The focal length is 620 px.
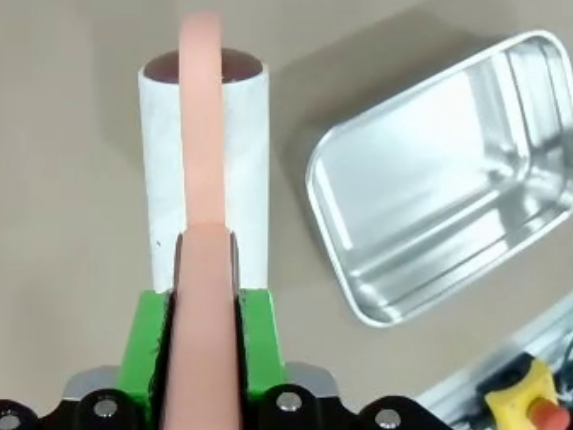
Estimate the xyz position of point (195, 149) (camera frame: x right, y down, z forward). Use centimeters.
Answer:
(-2.5, -1.8, 17.0)

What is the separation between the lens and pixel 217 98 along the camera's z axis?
0.558 feet

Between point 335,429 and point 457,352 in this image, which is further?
point 457,352

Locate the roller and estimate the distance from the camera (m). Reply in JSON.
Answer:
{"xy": [205, 156], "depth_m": 0.171}

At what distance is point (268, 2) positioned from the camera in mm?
330

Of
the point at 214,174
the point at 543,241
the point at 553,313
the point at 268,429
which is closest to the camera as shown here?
the point at 268,429

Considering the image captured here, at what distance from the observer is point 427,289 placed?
368mm

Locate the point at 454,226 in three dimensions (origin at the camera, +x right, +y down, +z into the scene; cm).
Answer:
(11.3, 0.9, 40.8)

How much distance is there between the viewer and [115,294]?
1.153 feet

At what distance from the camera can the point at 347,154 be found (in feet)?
1.220

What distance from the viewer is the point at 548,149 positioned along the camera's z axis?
0.399m

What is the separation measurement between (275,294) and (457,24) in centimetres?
20.7

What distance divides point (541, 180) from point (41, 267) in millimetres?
329

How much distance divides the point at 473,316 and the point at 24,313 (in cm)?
31.5

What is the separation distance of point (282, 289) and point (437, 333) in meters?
0.134

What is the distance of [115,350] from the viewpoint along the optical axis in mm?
362

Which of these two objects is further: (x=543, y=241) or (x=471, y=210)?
(x=543, y=241)

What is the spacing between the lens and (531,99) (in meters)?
0.388
